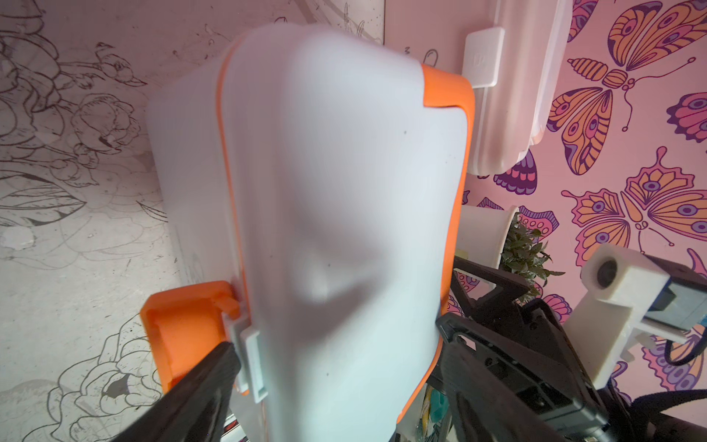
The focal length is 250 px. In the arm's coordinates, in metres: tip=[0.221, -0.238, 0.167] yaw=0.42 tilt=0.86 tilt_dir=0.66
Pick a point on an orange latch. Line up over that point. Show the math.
Orange latch: pixel (183, 329)
Where the gripper would land: (340, 356)
Error right in the picture ≈ -0.040 m
Error up in the picture ≈ 0.014 m
Picture right, in the arm's axes = (cos(yaw), sin(yaw)) = (cos(0.42), sin(0.42)) = (0.913, 0.408)
Picture up, in the arm's axes = (-sin(yaw), cos(yaw)) = (-0.408, 0.913)
Move = error right · picture right + error up · picture up = -0.040 · (0.913, 0.408) + 0.014 · (-0.408, 0.913) = (-0.042, -0.004) m
New position = tip + move = (0.221, -0.238) + (-0.042, -0.004) = (0.179, -0.242) m
Distance to move = √((-0.042)² + (-0.004)²) = 0.042 m
Lined up to begin with (within 0.02 m)? 0.042 ≥ 0.02, so no
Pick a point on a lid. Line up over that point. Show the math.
Lid: pixel (344, 191)
Where the gripper would land: (340, 356)
Error right in the picture ≈ 0.000 m
Error up in the picture ≈ 0.061 m
Picture right, in the arm's axes = (cos(yaw), sin(yaw)) = (cos(0.42), sin(0.42)) = (0.913, 0.408)
Picture up, in the arm's axes = (-sin(yaw), cos(yaw)) = (-0.408, 0.913)
Move = error right · picture right + error up · picture up = 0.000 · (0.913, 0.408) + 0.061 · (-0.408, 0.913) = (-0.025, 0.056) m
New position = tip + move = (0.221, -0.238) + (-0.025, 0.056) = (0.196, -0.182) m
Distance to move = √((-0.025)² + 0.056²) = 0.061 m
Lined up to begin with (within 0.02 m)? 0.061 ≥ 0.02, so no
